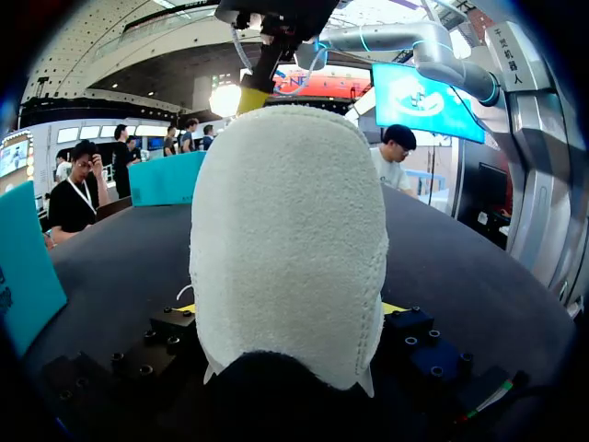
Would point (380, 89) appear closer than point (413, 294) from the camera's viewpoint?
No

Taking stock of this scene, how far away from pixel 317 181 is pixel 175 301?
0.544ft

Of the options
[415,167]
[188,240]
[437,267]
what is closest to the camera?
[437,267]

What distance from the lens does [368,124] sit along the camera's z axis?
5394 mm

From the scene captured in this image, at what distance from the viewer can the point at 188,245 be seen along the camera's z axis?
24.9cm

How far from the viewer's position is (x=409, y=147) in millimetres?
1081

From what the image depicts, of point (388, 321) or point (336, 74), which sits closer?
point (388, 321)

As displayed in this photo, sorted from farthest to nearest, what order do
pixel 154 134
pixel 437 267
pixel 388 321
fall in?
pixel 154 134, pixel 437 267, pixel 388 321

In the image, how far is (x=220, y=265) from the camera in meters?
0.048

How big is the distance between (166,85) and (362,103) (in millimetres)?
6593

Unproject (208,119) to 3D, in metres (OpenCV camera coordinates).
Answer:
(-2.895, -3.632, 5.509)

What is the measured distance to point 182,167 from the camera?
1.433ft

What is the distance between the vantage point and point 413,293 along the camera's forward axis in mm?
150

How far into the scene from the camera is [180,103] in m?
4.840

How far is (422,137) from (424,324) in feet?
12.963

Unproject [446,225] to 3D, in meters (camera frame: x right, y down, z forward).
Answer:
(0.332, -0.001, 0.325)

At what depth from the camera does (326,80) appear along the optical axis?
186.02 inches

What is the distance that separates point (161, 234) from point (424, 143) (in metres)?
4.052

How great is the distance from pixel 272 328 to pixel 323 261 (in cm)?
2.2

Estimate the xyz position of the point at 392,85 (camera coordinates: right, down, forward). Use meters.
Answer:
(0.866, -1.220, 1.203)

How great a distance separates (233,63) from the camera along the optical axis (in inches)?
175.59

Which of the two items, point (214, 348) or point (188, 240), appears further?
point (188, 240)

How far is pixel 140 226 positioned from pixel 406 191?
1605 mm
